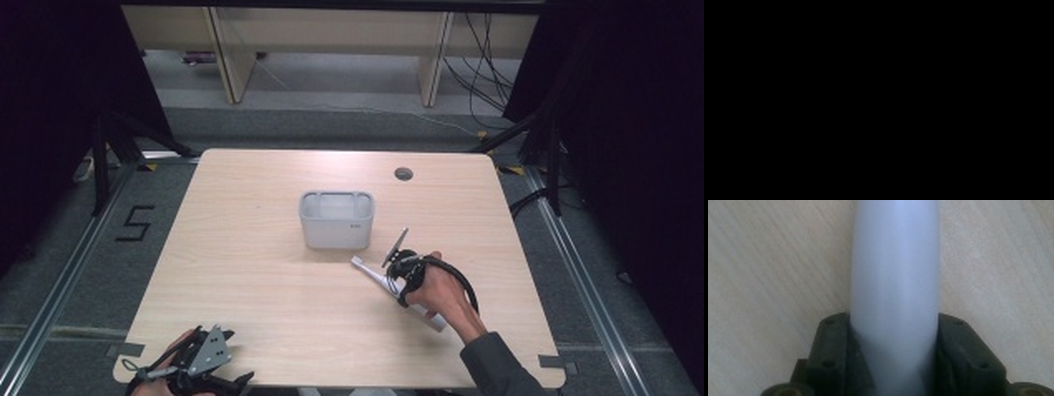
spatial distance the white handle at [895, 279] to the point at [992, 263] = 1.9 inches
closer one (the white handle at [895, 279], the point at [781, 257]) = The white handle at [895, 279]
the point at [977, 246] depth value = 4.4 inches
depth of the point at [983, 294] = 4.5 inches
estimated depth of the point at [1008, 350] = 4.7 inches
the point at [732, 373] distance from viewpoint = 4.4 inches
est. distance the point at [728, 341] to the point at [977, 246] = 3.5 inches
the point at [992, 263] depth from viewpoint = 4.5 inches
